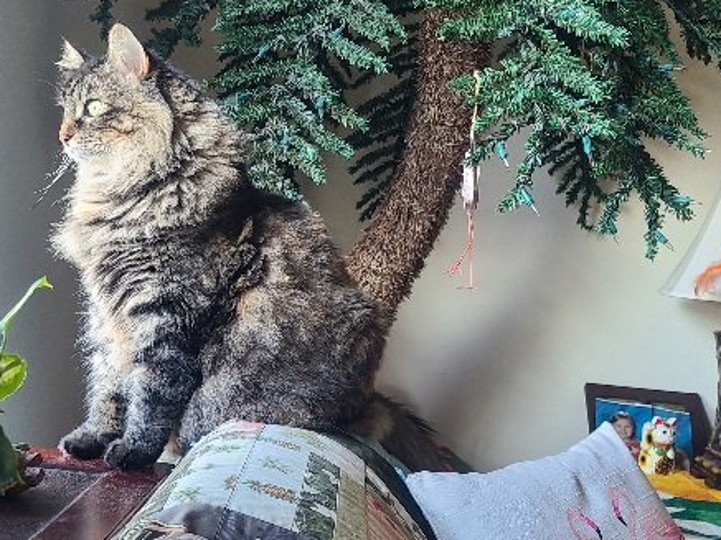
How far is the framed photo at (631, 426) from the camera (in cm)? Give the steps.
Edges: (587, 418), (710, 431)
Actual size ≈ 23.2 cm
Size in pixels = √((710 - 587)² + (431 - 418)²) = 124 px
Focal length ≈ 1000 px
Depth = focal length × actual size / size in pixels = 1000 × 23.2 / 124 = 187.1 cm
